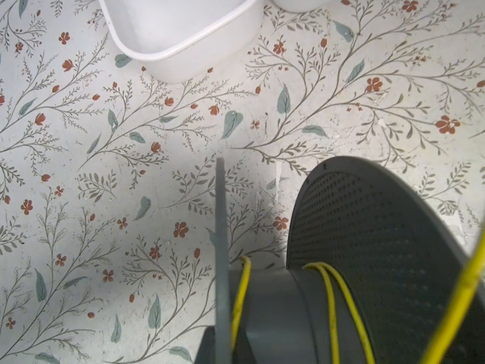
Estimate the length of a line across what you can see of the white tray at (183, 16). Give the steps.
Actual size: about 15.2 cm
Opposite edges: (107, 25), (260, 25)
Size in pixels = 260 - 107 = 153 px
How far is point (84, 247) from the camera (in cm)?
28.8
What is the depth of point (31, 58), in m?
0.344
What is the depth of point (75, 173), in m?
0.305
